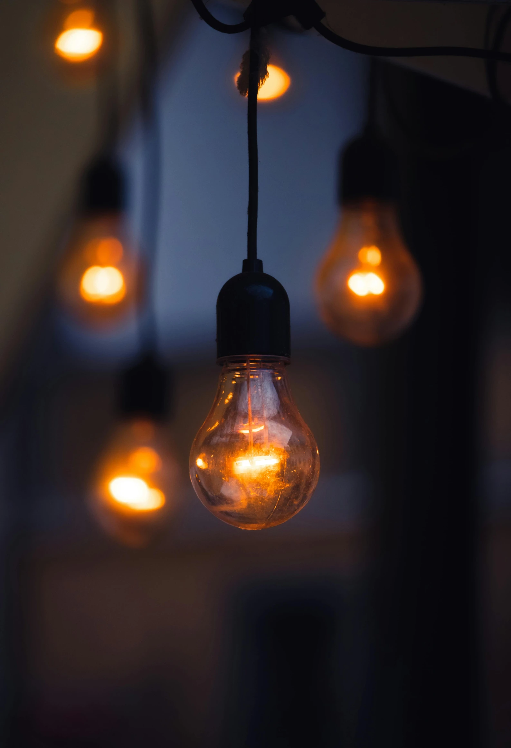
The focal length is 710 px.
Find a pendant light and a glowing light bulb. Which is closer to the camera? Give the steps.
Pendant light: at (253, 381), depth ≈ 31.5 cm
Glowing light bulb: at (368, 251), depth ≈ 43.4 cm
Depths: 31.5 < 43.4
Closer: pendant light
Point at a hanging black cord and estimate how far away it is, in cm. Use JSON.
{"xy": [252, 148], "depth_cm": 32.0}
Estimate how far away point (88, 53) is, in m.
0.429
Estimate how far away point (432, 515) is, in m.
0.424
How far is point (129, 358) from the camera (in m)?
0.418
